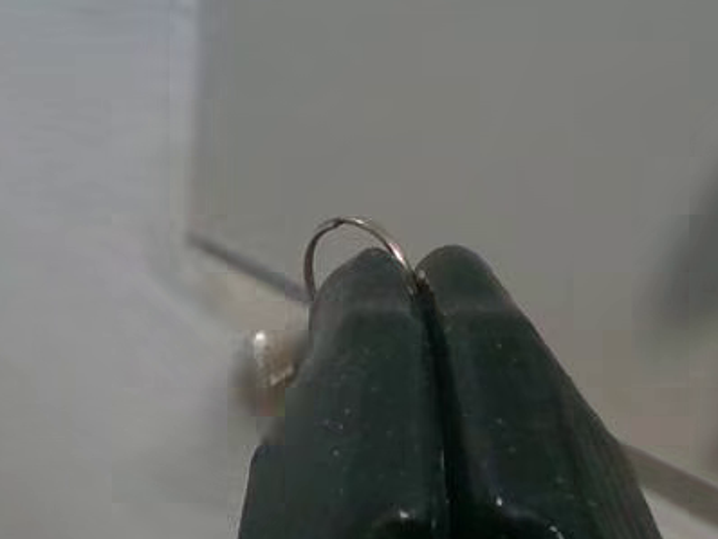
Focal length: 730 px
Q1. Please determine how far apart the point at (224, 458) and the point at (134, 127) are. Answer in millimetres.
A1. 121 millimetres

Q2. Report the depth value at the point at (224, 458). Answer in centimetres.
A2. 26.3 centimetres

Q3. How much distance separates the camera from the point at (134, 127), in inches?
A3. 9.3 inches

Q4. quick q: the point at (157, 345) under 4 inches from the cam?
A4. no

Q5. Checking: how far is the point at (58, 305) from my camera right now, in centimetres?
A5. 29.5 centimetres

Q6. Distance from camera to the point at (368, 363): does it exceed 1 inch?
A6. yes

